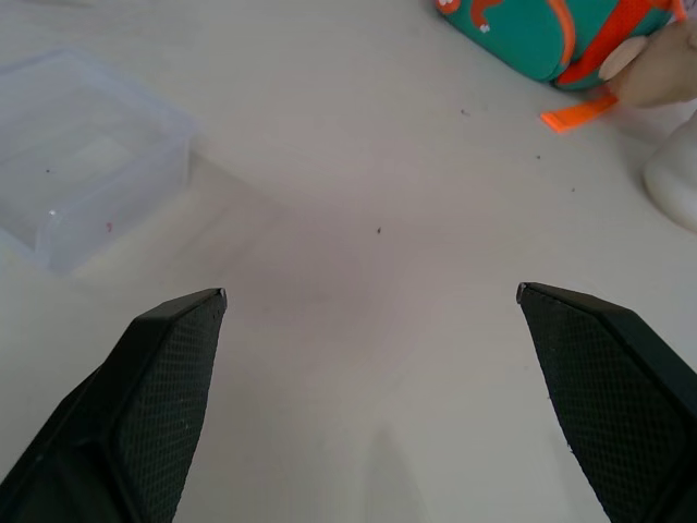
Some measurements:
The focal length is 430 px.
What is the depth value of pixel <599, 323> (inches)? Roughly 2.9in.
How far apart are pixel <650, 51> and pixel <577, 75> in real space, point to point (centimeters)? It comes to 6.7cm.
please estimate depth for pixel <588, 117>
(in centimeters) Roughly 46.8cm from the viewpoint.
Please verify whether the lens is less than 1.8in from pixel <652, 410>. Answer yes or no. no
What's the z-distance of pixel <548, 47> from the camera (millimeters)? Looks like 451mm.
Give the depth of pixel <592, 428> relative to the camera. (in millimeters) Maybe 75mm.
